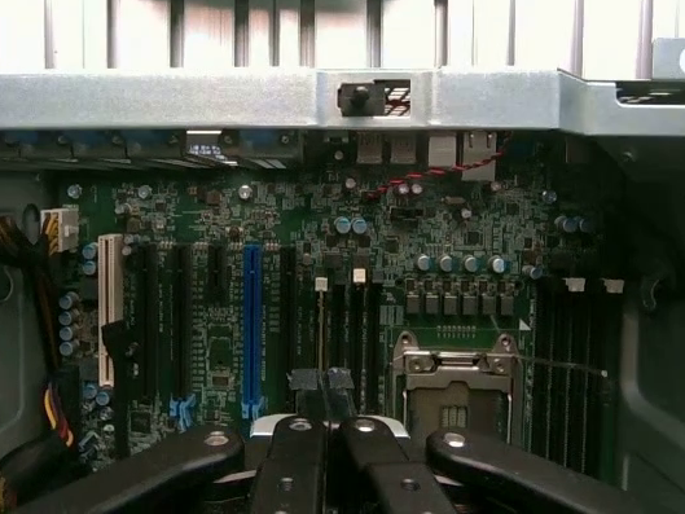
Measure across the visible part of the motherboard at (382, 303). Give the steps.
Real size ≈ 29.9 cm
Edge pixels: (62, 299), (588, 306)
Size in pixels = √((588 - 62)² + (306 - 299)²) = 526 px
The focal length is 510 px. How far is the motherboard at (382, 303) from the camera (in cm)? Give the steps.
Depth = focal length · real size / size in pixels = 510 · 29.9 / 526 = 29.0 cm
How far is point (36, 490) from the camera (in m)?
0.250
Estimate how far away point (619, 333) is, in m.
0.286
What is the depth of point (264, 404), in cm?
29.5
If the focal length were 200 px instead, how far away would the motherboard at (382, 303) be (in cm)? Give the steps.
Depth = focal length · real size / size in pixels = 200 · 29.9 / 526 = 11.4 cm
